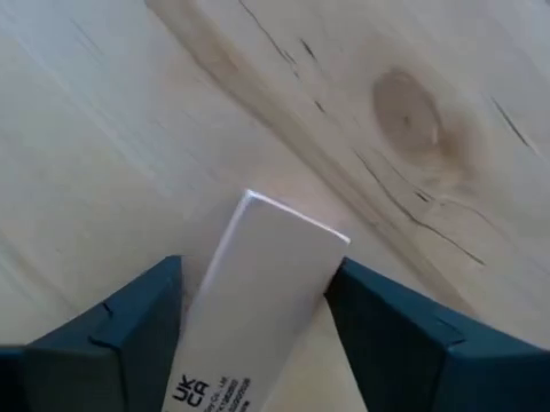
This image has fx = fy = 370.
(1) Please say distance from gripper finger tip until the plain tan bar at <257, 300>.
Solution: 1.9 centimetres
